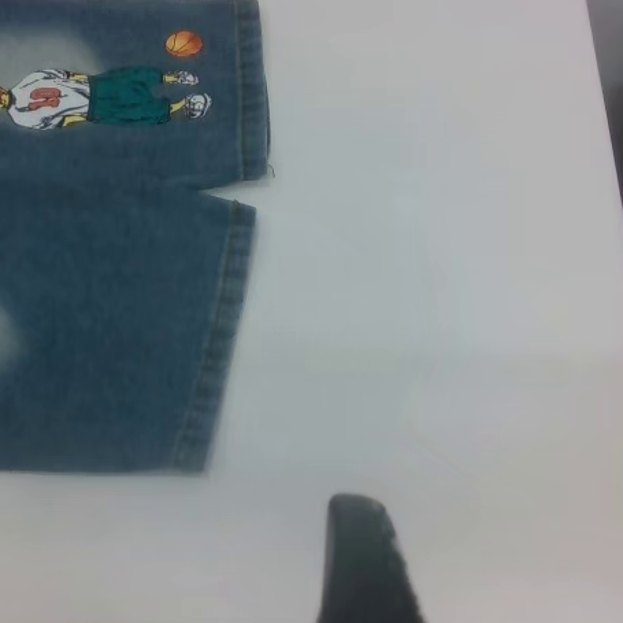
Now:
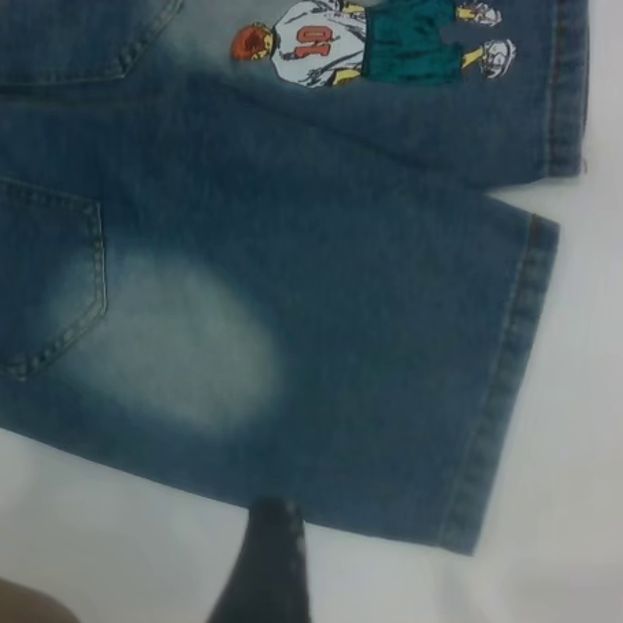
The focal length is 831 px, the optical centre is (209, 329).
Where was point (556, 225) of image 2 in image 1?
[253, 208]
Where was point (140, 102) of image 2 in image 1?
out of view
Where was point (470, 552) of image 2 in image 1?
[203, 466]
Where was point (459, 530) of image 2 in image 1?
[190, 447]
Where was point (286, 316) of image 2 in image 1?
[23, 295]
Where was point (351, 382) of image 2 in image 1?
[85, 342]
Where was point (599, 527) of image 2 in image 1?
[313, 433]
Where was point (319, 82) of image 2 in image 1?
[51, 125]
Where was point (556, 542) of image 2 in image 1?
[278, 451]
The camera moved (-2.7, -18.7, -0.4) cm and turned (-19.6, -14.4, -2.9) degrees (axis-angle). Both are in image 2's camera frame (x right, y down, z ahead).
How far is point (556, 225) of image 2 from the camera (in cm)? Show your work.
In image 1: (253, 208)
Lens distortion: small
Without the rotation = (253, 208) rotated by (19.6, 14.4, 2.9) degrees = (507, -119)
Disparity in y = -119 - 225 = -344 px
Pixels from centre = -119 - 329 = -448 px
Depth = (focal length * move down - pixels from centre * move ahead) / disparity = (831 * (-18.7) - (-448) * (-0.4)) / (-344) = (-15539.7 - 179.2) / (-344) = -15718.9 / (-344) = 45.7 cm
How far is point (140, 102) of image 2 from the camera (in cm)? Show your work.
In image 1: out of view, so can't triangulate
Depth by eye ~ 54.6 cm
